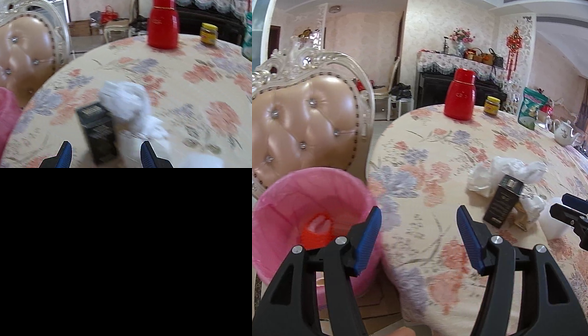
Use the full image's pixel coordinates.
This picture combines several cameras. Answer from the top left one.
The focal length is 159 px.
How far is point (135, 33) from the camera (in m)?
2.24
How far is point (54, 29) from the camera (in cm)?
54.7
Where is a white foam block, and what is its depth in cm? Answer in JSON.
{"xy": [202, 165], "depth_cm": 14.4}
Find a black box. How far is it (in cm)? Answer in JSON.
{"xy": [99, 131], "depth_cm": 18.8}
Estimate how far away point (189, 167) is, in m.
0.15
